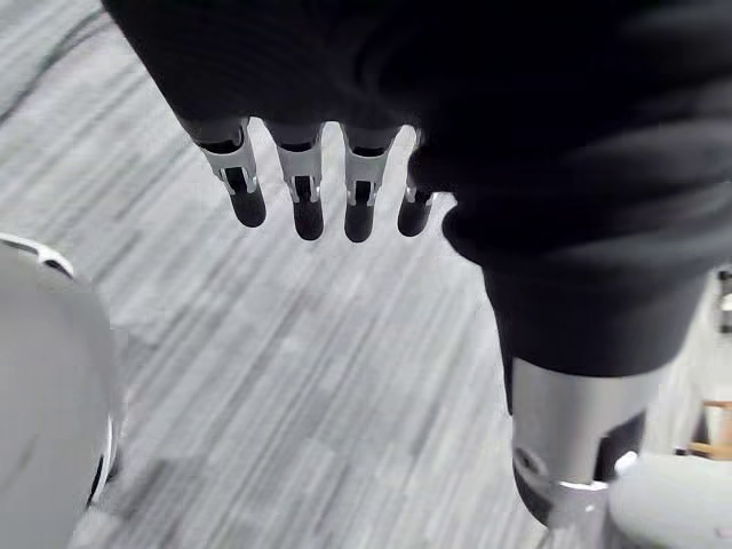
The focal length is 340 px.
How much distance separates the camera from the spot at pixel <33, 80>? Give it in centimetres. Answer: It's about 48 centimeters away.
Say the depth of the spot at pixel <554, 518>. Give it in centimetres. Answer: 12 centimeters from the camera.
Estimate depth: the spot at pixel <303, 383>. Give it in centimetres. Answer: The depth is 67 centimeters.
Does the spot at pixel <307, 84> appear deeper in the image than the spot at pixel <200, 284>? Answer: No.
